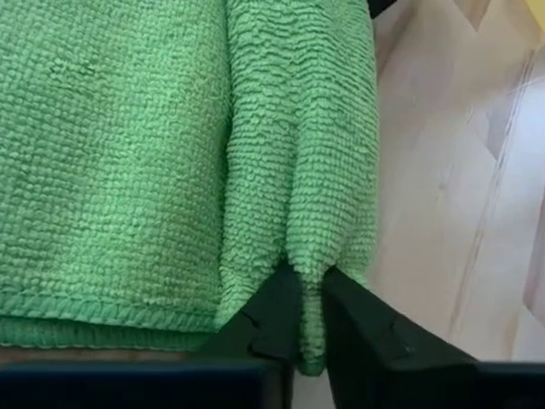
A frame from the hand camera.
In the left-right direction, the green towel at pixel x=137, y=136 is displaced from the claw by 46 millimeters to the left.
